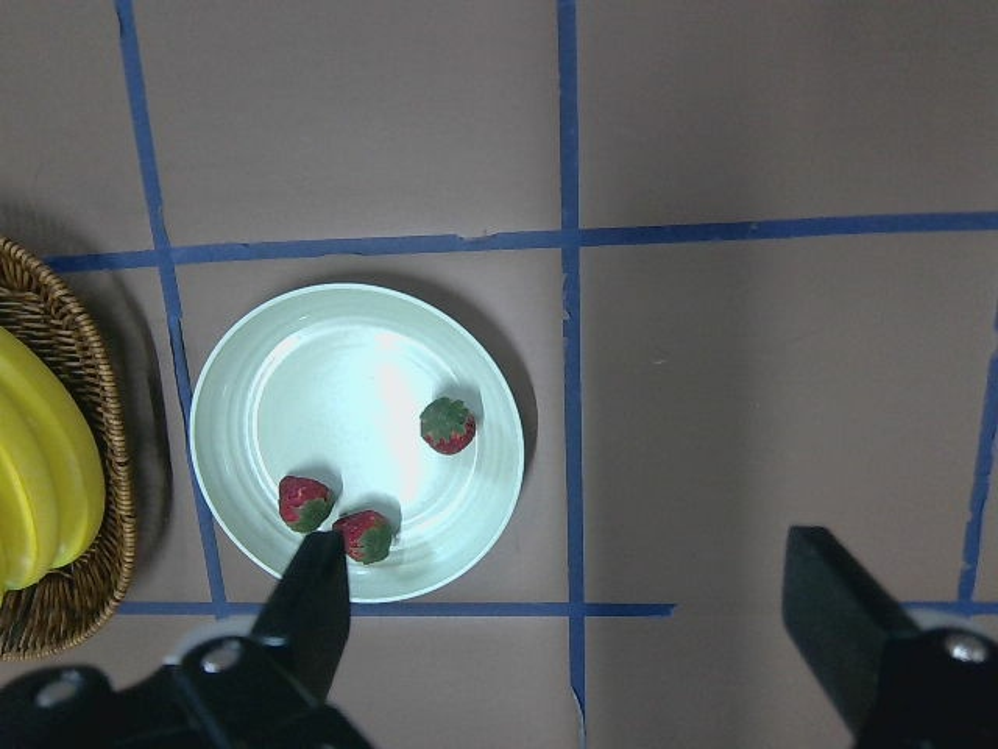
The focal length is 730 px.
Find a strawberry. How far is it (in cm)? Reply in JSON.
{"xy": [445, 420], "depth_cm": 40.6}
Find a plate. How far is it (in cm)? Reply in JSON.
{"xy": [317, 386], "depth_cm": 43.3}
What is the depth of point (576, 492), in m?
0.446
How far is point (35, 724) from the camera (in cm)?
8.6
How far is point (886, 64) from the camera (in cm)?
37.1
